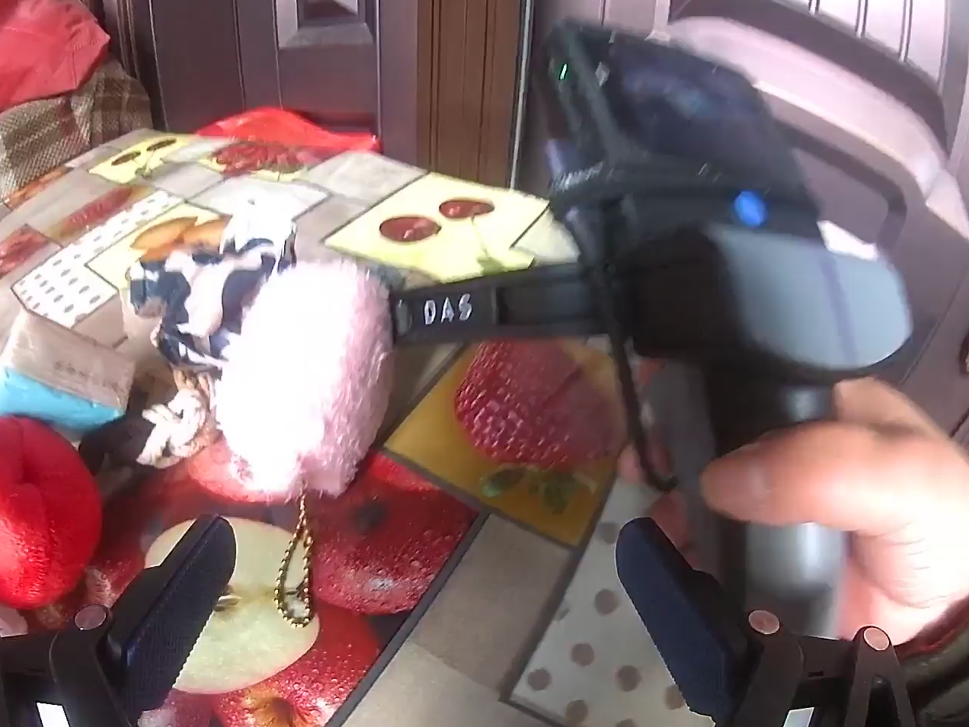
1. For this image, determine the depth of the fluffy pink plush. Answer in a sentence.
The fluffy pink plush sits about 13.6 cm away.
2. The fluffy pink plush: how wide? Tell me briefly.
Around 5.7 cm, I'd say.
3. From end to end, how long is the fluffy pink plush? Tell me briefly.
Around 8.1 cm, longest side.
